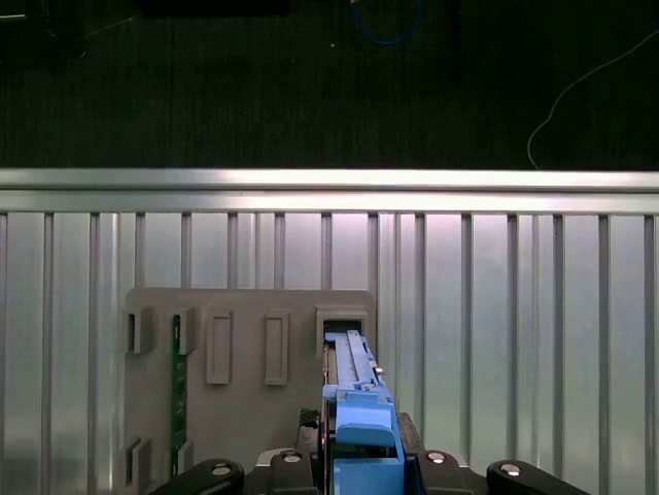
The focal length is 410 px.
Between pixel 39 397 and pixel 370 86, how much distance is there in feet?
3.521

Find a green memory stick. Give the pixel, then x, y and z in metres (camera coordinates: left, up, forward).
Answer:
(177, 383), at (0.120, -0.103, 0.320)

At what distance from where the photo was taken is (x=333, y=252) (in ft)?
1.136

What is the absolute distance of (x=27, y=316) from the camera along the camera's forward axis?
342mm

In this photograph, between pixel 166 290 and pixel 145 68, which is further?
pixel 145 68

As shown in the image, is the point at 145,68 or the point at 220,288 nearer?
the point at 220,288

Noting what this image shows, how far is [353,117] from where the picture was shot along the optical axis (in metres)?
1.155

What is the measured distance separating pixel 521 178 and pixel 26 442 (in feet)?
1.569

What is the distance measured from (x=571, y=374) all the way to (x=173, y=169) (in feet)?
1.260

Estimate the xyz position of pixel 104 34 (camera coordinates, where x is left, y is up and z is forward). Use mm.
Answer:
(645, 623, 1151)

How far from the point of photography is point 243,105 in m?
1.151

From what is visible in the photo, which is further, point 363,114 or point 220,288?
point 363,114

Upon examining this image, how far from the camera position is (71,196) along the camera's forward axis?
1.127 feet

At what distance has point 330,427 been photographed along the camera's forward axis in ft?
0.428

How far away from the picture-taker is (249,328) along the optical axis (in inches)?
13.13

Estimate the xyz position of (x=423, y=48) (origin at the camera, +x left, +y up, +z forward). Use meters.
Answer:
(-0.269, 0.585, 1.164)

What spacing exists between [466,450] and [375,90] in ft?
3.373

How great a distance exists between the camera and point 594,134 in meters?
1.170
